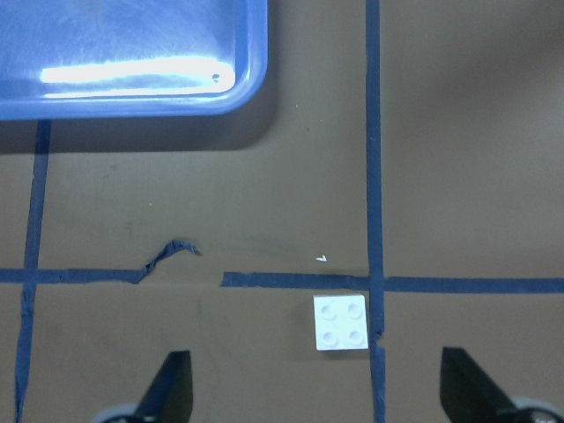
How far must the end effector travel sideways and vertically to aim directly at the blue tray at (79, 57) in inches? Roughly is fine. Use signs: + is left and down.
6, -6
Which way should I jog the tool to line it up with the white block, left or right?
right
how far in front of the tool tip is the blue tray, along the approach
[inches] Roughly is fine.
6
Robot, how far forward along the gripper's pointing direction is the white block from your fingertips in inches? Roughly is fine.
4
